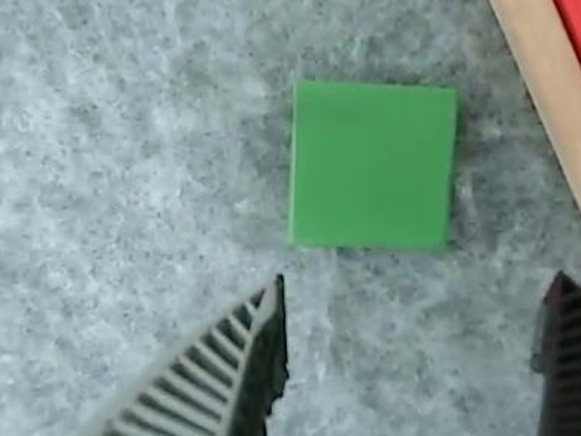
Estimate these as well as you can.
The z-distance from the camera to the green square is thirteen centimetres.
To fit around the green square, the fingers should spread three centimetres.
